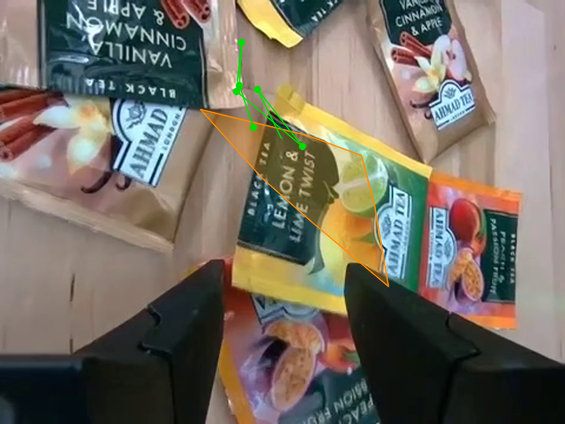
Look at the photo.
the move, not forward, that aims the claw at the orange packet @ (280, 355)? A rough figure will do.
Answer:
About 0 centimetres to the left and 3 centimetres down.
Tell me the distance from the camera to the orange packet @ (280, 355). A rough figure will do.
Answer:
12 centimetres.
